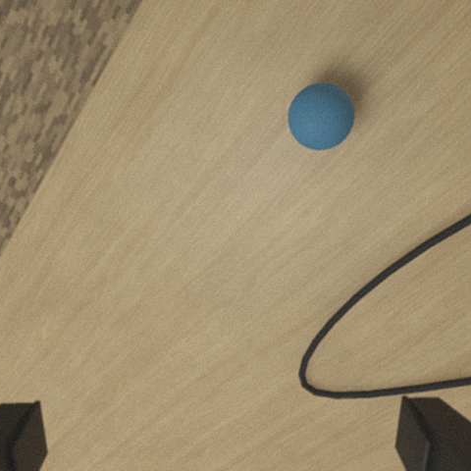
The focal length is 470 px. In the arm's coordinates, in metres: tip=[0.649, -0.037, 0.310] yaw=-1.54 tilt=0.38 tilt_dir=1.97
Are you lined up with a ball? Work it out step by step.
Ball: at (321, 116)
Where the gripper would land: (350, 144)
Offset right in the picture ≈ -0.016 m
Offset up in the picture ≈ 0.027 m
Picture right, in the arm's axes = (cos(yaw), sin(yaw)) = (cos(-1.54), sin(-1.54)) = (0.031, -1.000)
Picture up, in the arm's axes = (-sin(yaw), cos(yaw)) = (1.000, 0.031)
Move = offset right × picture right + offset up × picture up = -0.016 × (0.031, -1.000) + 0.027 × (1.000, 0.031) = (0.027, 0.017) m
Target = tip + move = (0.649, -0.037) + (0.027, 0.017) = (0.676, -0.020) m
Distance to move = √(0.027² + 0.017²) = 0.032 m
Lined up (within 0.02 m)? 0.032 ≥ 0.02, so no
